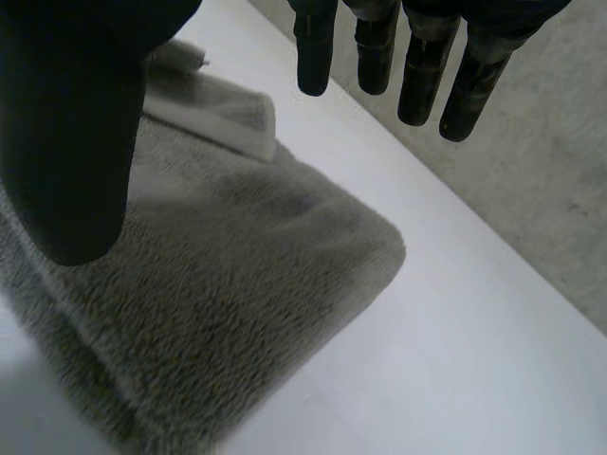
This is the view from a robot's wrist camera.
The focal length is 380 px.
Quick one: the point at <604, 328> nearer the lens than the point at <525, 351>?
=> no
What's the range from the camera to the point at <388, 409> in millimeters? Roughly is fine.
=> 197mm
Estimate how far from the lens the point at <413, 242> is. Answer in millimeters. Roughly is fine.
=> 404mm
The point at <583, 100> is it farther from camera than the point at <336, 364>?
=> yes
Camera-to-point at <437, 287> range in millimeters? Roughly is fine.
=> 340mm
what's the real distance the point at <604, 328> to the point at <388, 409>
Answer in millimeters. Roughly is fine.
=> 578mm
